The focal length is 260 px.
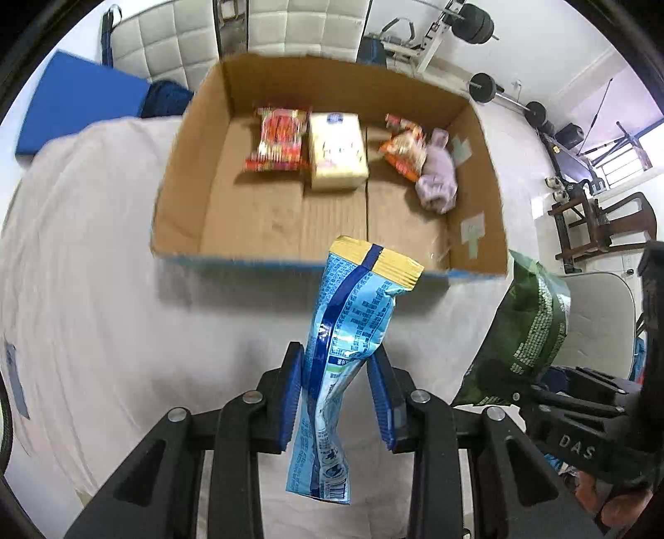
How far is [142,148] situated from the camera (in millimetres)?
268

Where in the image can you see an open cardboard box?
(182, 174)

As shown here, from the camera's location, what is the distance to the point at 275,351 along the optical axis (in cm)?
27.2

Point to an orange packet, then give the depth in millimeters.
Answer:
(404, 151), 270 millimeters

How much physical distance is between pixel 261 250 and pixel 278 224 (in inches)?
1.44

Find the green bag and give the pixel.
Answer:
(530, 327)

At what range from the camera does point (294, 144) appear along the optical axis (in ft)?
0.886

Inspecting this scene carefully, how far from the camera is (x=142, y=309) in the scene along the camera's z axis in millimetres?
249

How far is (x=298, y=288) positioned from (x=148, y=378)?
226mm

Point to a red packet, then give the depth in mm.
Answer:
[278, 140], 264 mm

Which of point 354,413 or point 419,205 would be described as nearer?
point 354,413

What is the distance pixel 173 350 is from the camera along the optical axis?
0.250 meters

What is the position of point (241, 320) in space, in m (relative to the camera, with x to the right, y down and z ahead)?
(-0.103, 0.043, 0.271)

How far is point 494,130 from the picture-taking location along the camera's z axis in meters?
1.403

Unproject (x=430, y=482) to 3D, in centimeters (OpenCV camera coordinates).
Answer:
(2.2, 4.5, 4.1)

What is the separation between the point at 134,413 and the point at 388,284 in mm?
352

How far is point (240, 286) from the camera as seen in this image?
0.276m

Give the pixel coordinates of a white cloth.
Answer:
[103, 299]

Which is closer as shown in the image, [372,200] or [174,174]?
[174,174]

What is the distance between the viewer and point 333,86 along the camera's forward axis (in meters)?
0.235

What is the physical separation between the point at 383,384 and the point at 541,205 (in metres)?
2.127

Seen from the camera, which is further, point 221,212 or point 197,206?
point 221,212

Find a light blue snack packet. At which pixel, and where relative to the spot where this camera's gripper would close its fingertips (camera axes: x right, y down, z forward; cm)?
[348,331], offset (0.7, -1.5, -2.9)
